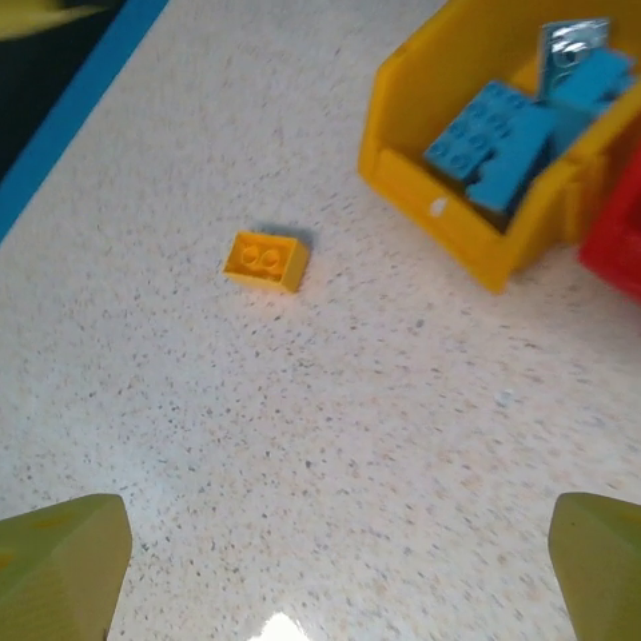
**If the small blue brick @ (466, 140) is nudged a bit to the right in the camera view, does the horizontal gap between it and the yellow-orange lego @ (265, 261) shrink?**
no

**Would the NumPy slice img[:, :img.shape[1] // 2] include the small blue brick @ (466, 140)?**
no

